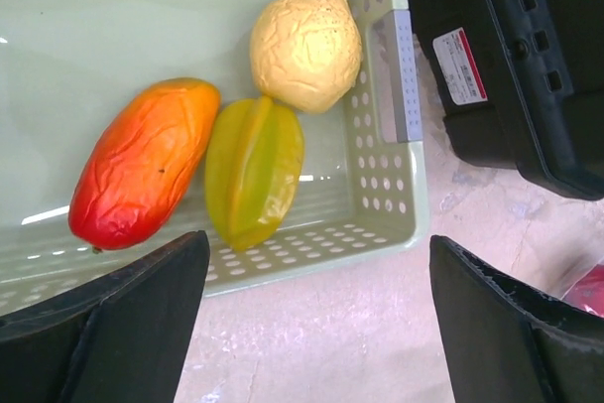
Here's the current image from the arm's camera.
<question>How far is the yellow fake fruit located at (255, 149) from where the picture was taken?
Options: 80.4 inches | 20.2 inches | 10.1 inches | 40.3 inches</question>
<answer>10.1 inches</answer>
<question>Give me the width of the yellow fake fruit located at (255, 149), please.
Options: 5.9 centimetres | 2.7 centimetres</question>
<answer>5.9 centimetres</answer>
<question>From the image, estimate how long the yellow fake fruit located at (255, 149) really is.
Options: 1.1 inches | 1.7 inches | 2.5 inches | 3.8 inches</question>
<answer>3.8 inches</answer>
